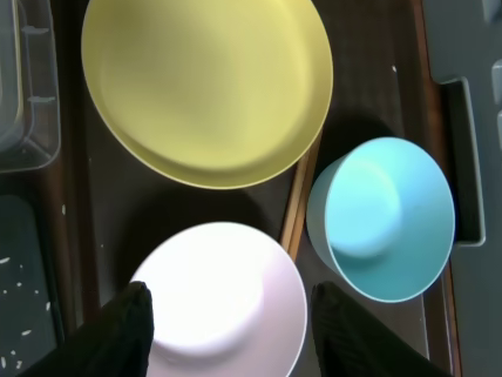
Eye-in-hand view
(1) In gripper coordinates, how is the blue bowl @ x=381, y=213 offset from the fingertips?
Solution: Move the gripper 13.0 cm right, 10.6 cm down and 20.3 cm forward.
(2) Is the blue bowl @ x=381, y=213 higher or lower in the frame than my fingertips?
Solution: The blue bowl @ x=381, y=213 is higher in the frame.
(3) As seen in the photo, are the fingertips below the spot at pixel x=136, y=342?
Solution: No.
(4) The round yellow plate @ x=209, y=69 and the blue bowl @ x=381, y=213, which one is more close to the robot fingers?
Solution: The round yellow plate is closer.
